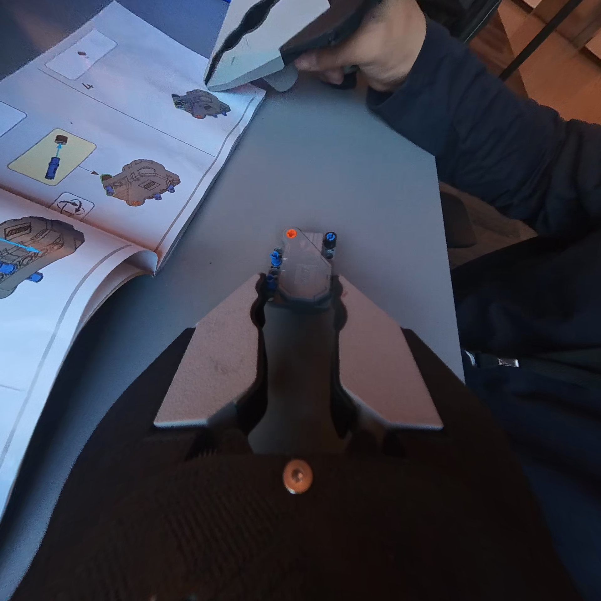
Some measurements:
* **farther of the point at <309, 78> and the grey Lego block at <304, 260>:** point at <309, 78>
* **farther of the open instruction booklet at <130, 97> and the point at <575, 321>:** point at <575, 321>
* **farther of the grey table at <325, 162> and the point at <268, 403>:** grey table at <325, 162>
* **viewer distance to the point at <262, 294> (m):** 0.121
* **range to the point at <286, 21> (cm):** 17.1
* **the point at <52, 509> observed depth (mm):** 101
